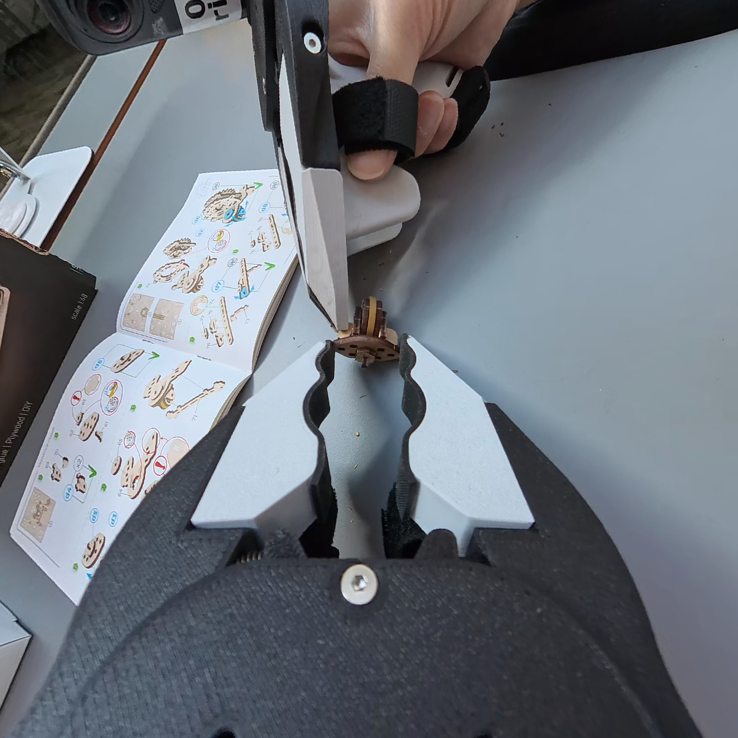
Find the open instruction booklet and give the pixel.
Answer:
(167, 359)

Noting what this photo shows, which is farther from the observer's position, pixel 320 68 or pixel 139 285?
pixel 139 285

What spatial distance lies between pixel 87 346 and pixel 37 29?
5.590 m

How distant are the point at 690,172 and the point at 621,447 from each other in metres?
0.127

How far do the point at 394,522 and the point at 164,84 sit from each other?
1.694 ft

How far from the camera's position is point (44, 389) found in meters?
0.245

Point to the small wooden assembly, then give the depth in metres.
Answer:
(366, 334), 0.139 metres

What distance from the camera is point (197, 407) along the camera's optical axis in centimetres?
17.6

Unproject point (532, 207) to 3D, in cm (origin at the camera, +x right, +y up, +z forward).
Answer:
(8.3, 8.2, 15.8)

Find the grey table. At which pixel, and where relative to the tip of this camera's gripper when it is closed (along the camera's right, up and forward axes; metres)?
(579, 319), offset (0.092, 0.007, -0.019)

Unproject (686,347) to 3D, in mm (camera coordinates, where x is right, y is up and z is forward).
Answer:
(121, 8, 118)

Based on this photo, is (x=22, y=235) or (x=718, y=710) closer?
(x=718, y=710)

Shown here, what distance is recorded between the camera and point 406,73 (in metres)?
0.126

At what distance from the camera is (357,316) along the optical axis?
14.5 centimetres

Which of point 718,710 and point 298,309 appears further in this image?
point 298,309

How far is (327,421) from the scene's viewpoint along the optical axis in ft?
0.522

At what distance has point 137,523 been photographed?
0.063 meters

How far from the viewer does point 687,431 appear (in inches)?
4.36

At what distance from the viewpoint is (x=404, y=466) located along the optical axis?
0.246ft

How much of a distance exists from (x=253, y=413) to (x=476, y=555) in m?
0.067
